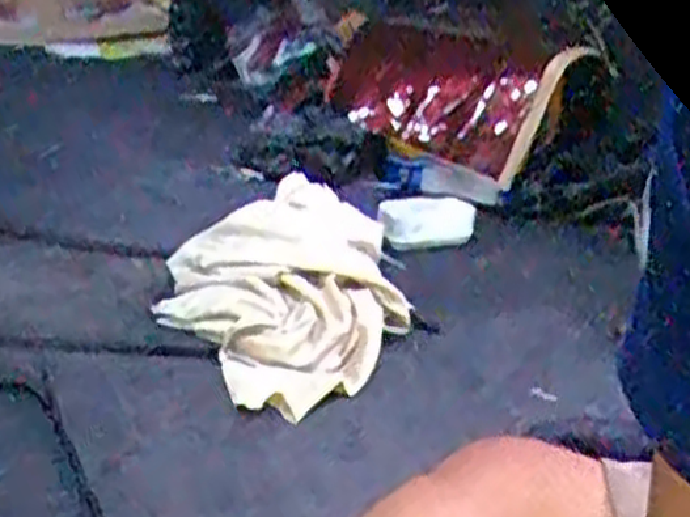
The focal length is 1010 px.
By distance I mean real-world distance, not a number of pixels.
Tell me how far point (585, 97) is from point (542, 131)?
7.7cm

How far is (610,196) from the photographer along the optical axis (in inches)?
54.47

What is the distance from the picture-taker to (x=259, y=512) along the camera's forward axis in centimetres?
89.3

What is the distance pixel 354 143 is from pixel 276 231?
396mm

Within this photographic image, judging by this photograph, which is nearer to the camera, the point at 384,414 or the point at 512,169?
the point at 384,414

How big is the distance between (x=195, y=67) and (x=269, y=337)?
3.575 ft

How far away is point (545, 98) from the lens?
1.41m

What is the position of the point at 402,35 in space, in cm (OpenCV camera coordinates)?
(8.3, -32.1, 145.4)

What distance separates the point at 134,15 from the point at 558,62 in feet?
3.69

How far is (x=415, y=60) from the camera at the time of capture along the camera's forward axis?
145.2 cm

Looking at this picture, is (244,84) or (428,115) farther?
(244,84)

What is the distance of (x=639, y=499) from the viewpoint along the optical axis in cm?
50.4

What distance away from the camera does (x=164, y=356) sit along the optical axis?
3.080ft

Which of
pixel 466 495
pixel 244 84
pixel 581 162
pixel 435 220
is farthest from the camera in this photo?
pixel 244 84

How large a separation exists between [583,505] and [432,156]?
3.244ft

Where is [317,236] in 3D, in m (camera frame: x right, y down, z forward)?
(-0.030, -0.024, 1.082)

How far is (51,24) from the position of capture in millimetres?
2214

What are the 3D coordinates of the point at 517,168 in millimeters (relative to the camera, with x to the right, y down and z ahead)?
(245, -128, 1429)

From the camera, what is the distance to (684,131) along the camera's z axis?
4.667 feet

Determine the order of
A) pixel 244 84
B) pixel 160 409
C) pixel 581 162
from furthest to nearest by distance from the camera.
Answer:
pixel 244 84, pixel 581 162, pixel 160 409

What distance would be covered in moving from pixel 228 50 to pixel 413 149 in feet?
2.01

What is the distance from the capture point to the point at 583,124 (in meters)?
1.42
